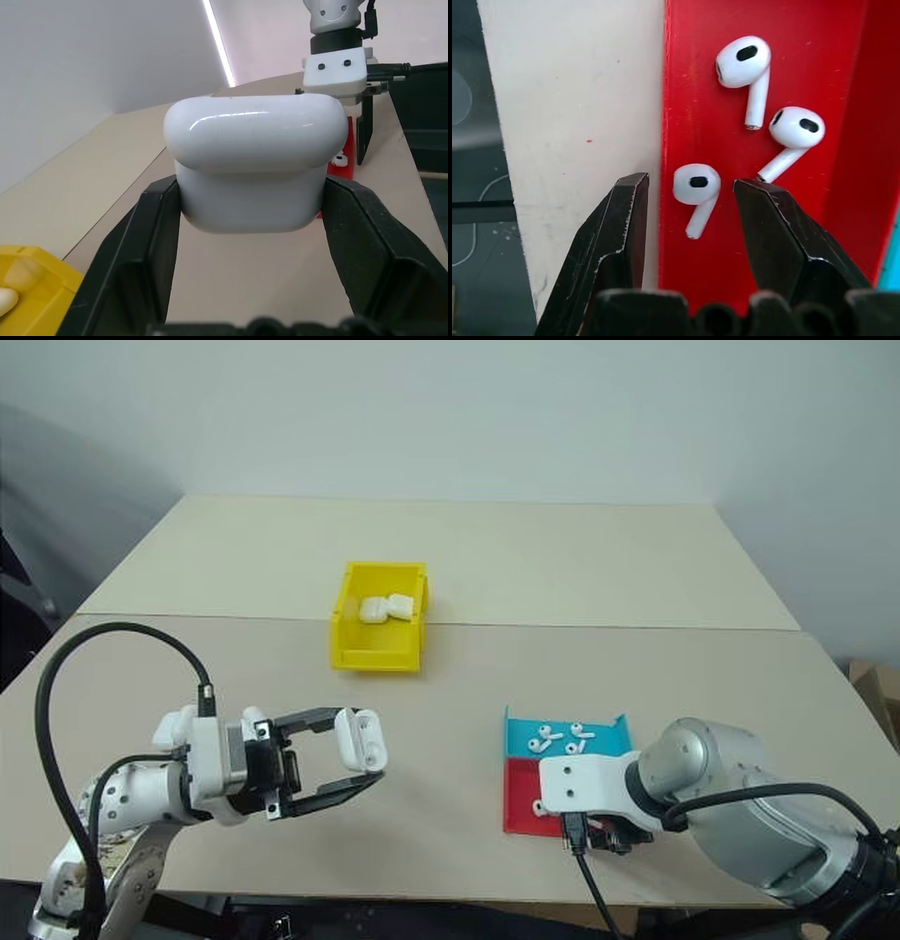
Q1. Distance of the red tray at x=801, y=83 relative to the spot at pixel x=780, y=60?
A1. Roughly 1.2cm.

Q2. Depth to the earbuds at x=696, y=190, please.
A2. Roughly 9.9cm.

Q3. does the spot at pixel x=581, y=126 sit closer to the lens than the spot at pixel x=628, y=229 does
Yes or no?
A3. No.

Q4. distance the spot at pixel x=612, y=125 and the earbuds at x=696, y=190
A4. Roughly 4.3cm.

Q5. What depth does the camera see the spot at pixel x=612, y=125 at?
A5. Roughly 11.1cm.

Q6. How far does the spot at pixel x=628, y=229 sit from the spot at pixel x=581, y=126?
A6. Roughly 6.0cm.

